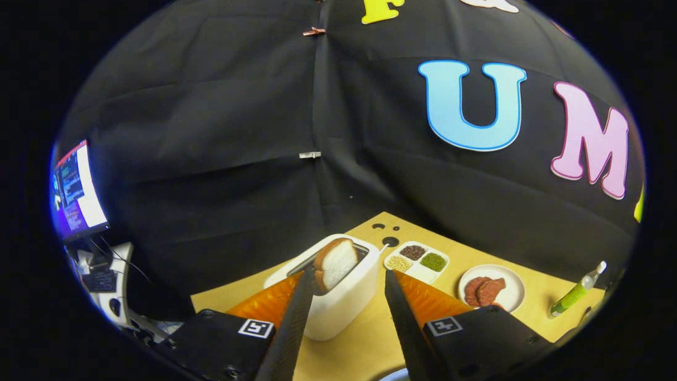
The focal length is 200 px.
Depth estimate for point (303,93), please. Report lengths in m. Around 0.833m
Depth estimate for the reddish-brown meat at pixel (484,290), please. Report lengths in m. Around 0.331m
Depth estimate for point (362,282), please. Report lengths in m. Around 0.311m
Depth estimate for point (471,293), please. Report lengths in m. Around 0.343m
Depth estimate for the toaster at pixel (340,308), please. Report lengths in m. Around 0.271m
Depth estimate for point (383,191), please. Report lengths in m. Around 0.834m
